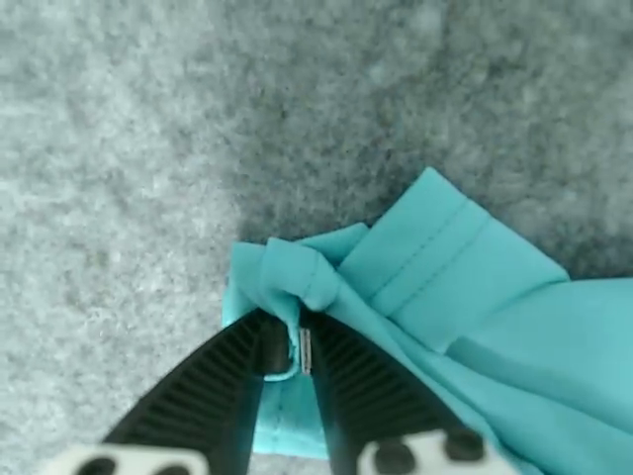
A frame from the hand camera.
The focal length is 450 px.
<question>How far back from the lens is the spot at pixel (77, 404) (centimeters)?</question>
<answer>14 cm</answer>
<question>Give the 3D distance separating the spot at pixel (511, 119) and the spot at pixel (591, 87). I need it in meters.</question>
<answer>0.02 m</answer>
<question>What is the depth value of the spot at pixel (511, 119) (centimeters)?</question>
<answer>10 cm</answer>
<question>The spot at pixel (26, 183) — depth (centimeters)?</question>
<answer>10 cm</answer>
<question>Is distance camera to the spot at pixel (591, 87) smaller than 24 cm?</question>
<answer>Yes</answer>
